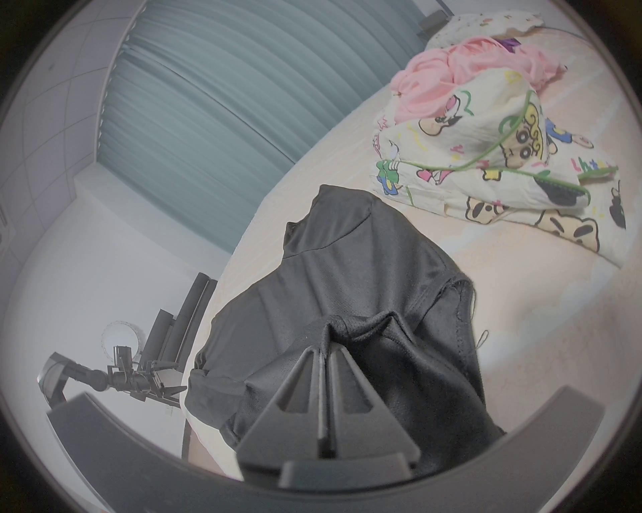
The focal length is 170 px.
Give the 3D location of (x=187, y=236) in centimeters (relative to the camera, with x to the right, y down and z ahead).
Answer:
(-179.9, -27.5, 196.9)

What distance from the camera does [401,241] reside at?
0.134 meters

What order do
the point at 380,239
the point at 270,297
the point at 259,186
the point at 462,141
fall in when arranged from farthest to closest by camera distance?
1. the point at 259,186
2. the point at 270,297
3. the point at 380,239
4. the point at 462,141

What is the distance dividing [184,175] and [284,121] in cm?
126.2

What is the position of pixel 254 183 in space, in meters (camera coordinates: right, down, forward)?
(-0.671, -0.738, 1.610)

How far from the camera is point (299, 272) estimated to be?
236mm

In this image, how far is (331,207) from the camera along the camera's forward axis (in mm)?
268

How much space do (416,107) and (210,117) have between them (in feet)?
5.899

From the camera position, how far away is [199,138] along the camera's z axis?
48.34 inches

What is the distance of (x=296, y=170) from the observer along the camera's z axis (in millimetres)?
928

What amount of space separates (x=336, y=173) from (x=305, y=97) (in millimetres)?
1233

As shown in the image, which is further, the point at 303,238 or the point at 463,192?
the point at 303,238

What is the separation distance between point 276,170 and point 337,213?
152.6 cm

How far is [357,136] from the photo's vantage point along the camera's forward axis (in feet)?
1.421

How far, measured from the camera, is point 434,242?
0.123 meters

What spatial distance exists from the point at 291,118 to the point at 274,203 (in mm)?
937

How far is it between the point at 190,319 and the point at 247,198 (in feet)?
4.932

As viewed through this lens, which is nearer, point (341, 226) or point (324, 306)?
point (324, 306)

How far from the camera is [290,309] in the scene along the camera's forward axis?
0.693 feet

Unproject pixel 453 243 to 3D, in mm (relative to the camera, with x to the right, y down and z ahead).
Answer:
(99, -10, 110)

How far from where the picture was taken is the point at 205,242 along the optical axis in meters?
2.151

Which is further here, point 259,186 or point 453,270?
point 259,186

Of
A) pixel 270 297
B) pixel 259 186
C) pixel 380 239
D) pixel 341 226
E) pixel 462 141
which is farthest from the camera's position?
pixel 259 186
